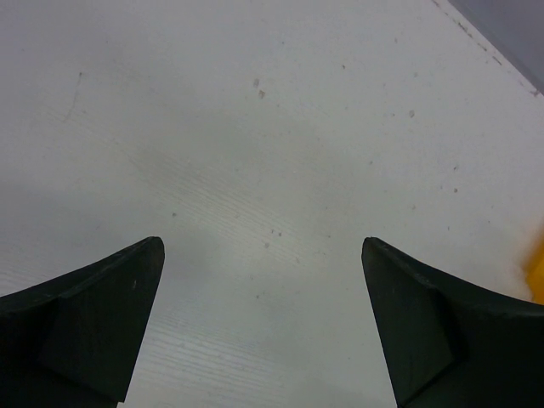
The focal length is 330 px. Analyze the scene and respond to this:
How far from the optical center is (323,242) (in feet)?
1.054

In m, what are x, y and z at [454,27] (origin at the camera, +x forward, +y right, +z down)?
(0.408, 0.220, -0.223)

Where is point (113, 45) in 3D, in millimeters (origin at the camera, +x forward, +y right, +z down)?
(255, -128, -125)

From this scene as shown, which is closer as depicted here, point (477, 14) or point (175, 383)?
point (175, 383)

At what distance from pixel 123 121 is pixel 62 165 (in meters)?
0.054

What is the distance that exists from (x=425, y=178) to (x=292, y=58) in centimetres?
19.9

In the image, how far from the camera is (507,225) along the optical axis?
1.419 ft

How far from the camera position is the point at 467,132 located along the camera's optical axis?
0.409 meters

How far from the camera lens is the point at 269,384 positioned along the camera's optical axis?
293mm

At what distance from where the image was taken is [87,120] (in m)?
0.246

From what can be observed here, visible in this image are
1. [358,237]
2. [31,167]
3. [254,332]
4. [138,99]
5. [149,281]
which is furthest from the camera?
[358,237]

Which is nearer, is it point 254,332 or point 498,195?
point 254,332

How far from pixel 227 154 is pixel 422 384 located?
234mm

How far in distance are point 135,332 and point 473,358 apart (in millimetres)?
108

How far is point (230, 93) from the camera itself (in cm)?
29.1

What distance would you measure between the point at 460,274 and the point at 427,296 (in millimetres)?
363

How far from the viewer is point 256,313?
0.956 ft

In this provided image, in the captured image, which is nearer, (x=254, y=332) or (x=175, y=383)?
(x=175, y=383)

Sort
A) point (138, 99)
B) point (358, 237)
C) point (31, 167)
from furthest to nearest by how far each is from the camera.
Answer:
point (358, 237), point (138, 99), point (31, 167)

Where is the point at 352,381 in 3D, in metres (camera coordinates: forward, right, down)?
(0.328, 0.075, 0.174)

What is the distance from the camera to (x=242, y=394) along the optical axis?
283mm

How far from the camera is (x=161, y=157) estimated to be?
0.266 m

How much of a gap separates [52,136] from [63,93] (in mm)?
33
